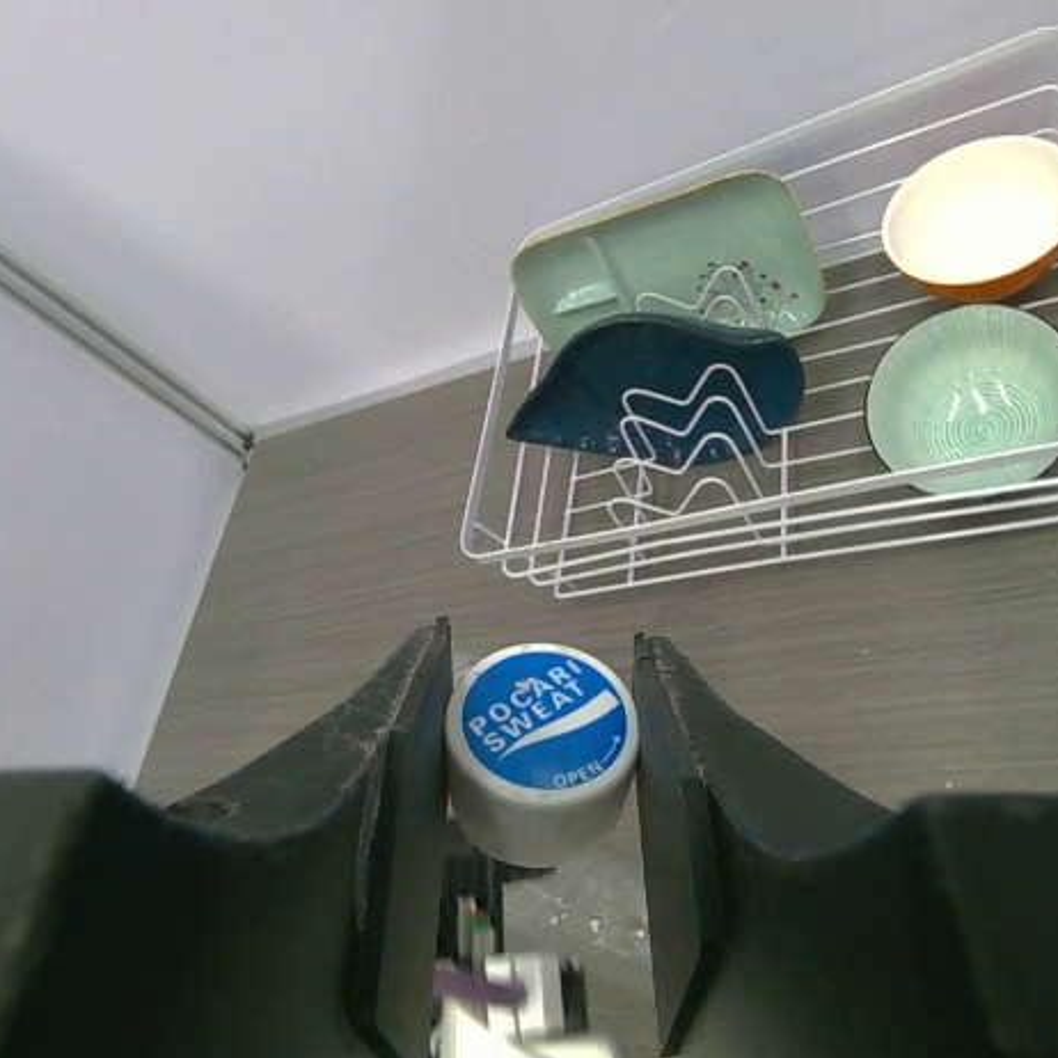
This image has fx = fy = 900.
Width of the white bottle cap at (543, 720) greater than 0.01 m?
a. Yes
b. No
a
